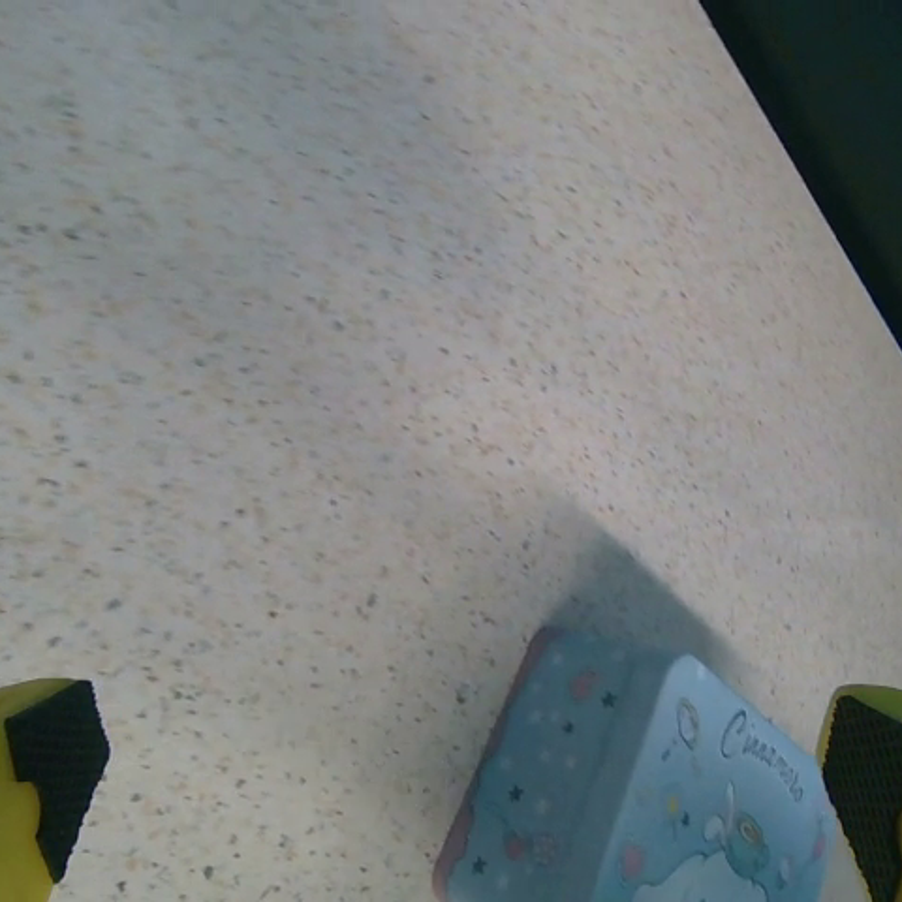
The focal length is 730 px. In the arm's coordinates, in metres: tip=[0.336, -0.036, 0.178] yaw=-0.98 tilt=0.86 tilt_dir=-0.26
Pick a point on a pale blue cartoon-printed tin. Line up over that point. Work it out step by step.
Pale blue cartoon-printed tin: pixel (651, 788)
Where the gripper would land: (95, 583)
Offset right in the picture ≈ 0.174 m
Offset up in the picture ≈ -0.082 m
Picture right, in the arm's axes = (cos(yaw), sin(yaw)) = (cos(-0.98), sin(-0.98)) = (0.557, -0.830)
Picture up, in the arm's axes = (-sin(yaw), cos(yaw)) = (0.830, 0.557)
Move = offset right * picture right + offset up * picture up = 0.174 * (0.557, -0.830) + (-0.082) * (0.830, 0.557) = (0.029, -0.190) m
Goal = tip + move = (0.336, -0.036) + (0.029, -0.190) = (0.365, -0.226) m
Length of the move = sqrt(0.029^2 + (-0.190)^2) = 0.192 m
Already lined up (within 0.02 m)? 0.192 >= 0.02, so no
